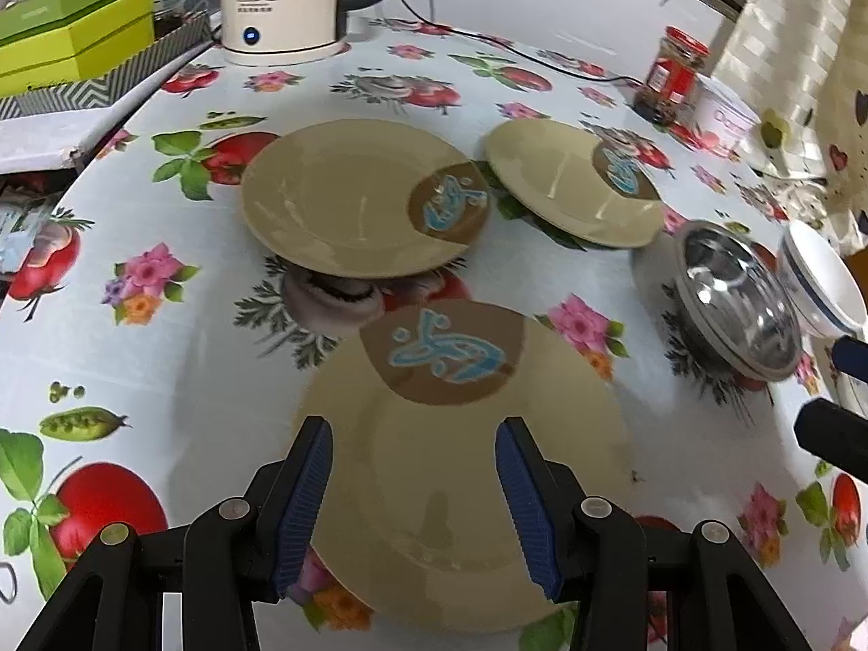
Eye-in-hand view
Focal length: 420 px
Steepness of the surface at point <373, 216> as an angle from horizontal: 2°
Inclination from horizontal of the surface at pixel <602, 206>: 5°
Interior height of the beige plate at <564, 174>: 13 mm
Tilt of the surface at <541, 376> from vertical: 73°
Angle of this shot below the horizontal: 55°
